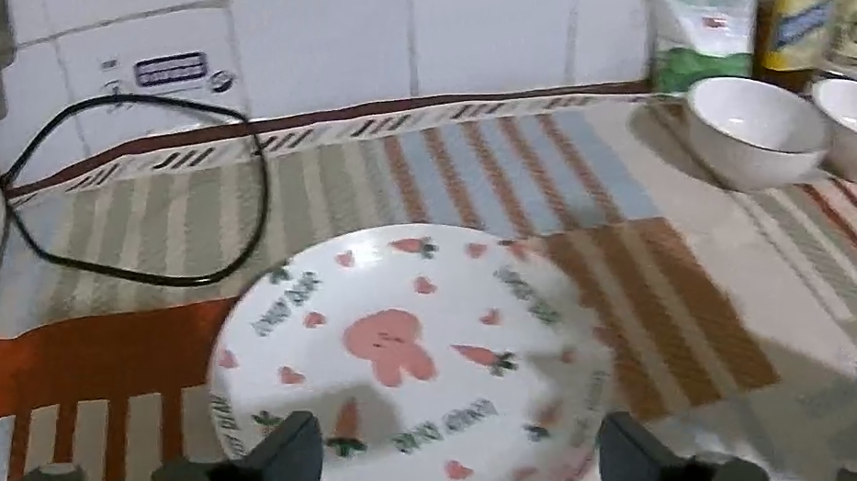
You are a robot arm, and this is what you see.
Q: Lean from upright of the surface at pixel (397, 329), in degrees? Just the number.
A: 89
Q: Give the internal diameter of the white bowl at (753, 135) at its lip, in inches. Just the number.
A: 4.4
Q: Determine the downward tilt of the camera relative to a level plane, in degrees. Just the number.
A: 41
